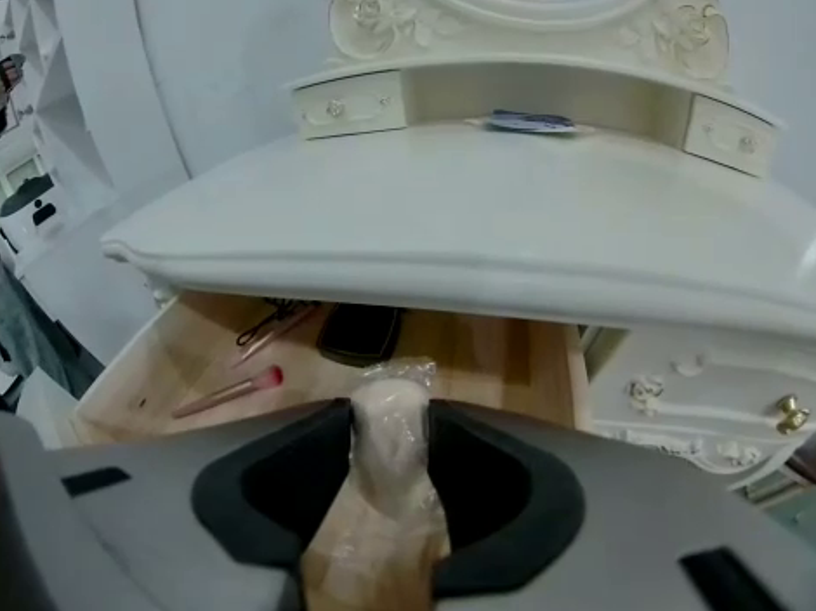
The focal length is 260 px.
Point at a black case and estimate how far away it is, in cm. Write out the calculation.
Position in the image: (360, 332)
Endpoints: (323, 329), (396, 340)
Apparent size = sqrt((396 - 323)**2 + (340 - 329)**2) = 74 px
Actual size ~ 7.0 cm
Distance = focal length * actual size / apparent size = 260 * 7.0 / 74 = 24.6 cm
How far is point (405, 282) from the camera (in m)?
0.103
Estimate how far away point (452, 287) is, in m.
0.098
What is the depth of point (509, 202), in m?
0.131
